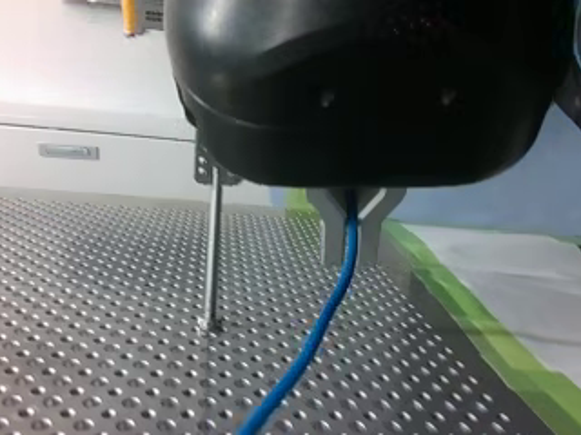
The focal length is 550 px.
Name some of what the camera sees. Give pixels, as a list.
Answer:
- blue cable (325,318)

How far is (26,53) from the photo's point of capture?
4.444ft

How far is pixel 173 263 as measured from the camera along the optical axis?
52.2 cm

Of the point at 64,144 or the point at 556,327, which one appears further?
the point at 64,144

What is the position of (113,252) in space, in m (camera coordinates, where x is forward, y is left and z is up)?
(0.531, 0.169, -0.034)

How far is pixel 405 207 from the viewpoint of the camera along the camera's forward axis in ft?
3.162

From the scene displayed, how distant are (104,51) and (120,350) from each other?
1180 mm

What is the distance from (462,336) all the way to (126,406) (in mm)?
258

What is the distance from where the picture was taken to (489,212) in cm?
94.0

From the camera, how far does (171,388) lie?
12.39 inches

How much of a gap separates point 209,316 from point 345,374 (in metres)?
0.107

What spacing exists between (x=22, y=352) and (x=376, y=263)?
358 millimetres

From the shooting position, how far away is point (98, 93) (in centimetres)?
138.6

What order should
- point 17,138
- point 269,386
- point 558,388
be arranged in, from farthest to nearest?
point 17,138
point 558,388
point 269,386

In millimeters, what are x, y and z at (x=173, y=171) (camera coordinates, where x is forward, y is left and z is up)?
(1183, 249, 98)

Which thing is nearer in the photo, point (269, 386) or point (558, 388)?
point (269, 386)

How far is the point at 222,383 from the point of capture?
326mm

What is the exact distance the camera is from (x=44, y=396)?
0.975ft
